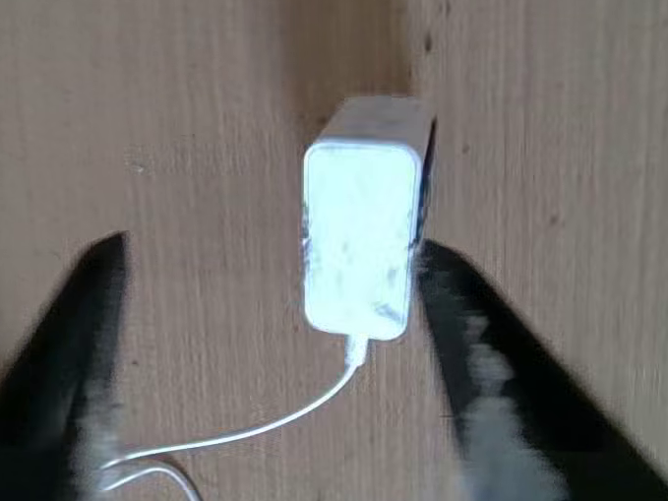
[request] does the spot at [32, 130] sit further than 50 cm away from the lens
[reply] no
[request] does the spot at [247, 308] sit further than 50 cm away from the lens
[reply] no
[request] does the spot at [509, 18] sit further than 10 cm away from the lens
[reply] yes
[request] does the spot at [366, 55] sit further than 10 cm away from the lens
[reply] yes
